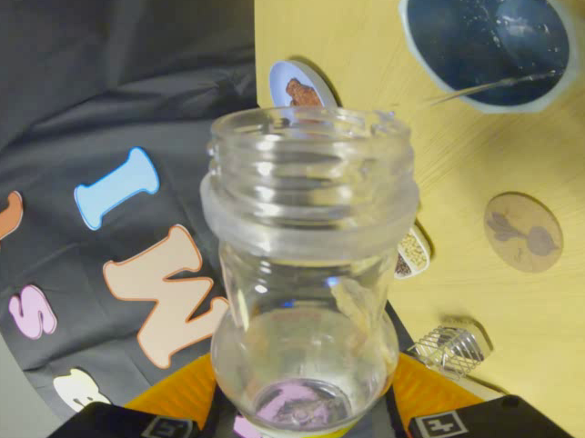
<question>dist the surface at x=499, y=251 to the surface at x=211, y=84?
1. 180.4 cm
2. 90.9 cm</question>
<answer>2</answer>
<question>Now find how far the surface at x=469, y=257 is from the surface at x=67, y=343.
1. 44.5 cm
2. 68.8 cm
3. 106.4 cm</question>
<answer>3</answer>
<question>Who is nearer to the camera, the surface at x=211, y=84 or the surface at x=356, y=49?
1. the surface at x=356, y=49
2. the surface at x=211, y=84</question>
<answer>1</answer>
<question>Taking 15 cm as the threshold, is the surface at x=469, y=257 beyond it from the camera?
1. No
2. Yes</question>
<answer>2</answer>
<question>is the surface at x=67, y=343 more distant from the lens than the surface at x=139, y=72
1. Yes
2. No</question>
<answer>2</answer>
